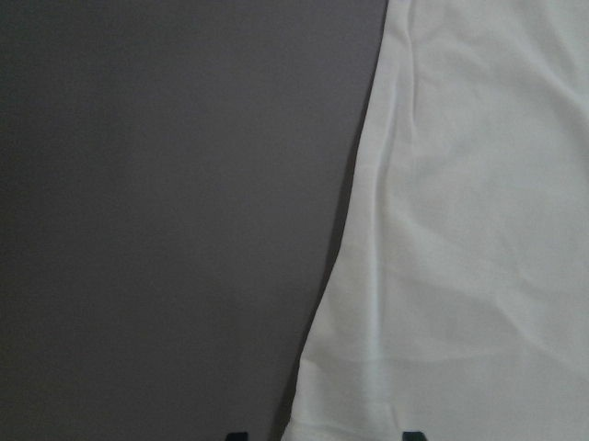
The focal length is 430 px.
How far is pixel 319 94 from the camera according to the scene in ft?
0.562

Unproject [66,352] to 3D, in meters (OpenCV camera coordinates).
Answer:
(-0.084, 0.048, 0.157)

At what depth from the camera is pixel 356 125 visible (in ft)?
0.565

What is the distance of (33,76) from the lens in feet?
0.525

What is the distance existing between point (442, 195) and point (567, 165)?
56mm

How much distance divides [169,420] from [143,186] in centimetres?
8.9

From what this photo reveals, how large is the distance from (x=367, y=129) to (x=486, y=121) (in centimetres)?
5.0

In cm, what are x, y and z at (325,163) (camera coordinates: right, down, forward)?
(1.2, -2.4, 17.0)

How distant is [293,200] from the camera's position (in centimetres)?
16.8

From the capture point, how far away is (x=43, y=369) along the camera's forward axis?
0.511 ft

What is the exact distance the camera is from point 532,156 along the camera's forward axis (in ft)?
0.582

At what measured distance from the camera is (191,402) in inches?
6.33

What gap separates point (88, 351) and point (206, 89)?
0.108 metres

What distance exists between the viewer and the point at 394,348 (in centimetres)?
16.8

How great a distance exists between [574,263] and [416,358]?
0.256ft

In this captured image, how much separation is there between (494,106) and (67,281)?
182 millimetres

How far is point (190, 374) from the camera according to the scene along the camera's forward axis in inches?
6.35

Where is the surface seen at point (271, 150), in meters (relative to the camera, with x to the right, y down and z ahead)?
(-0.009, -0.029, 0.168)

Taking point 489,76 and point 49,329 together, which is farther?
point 489,76
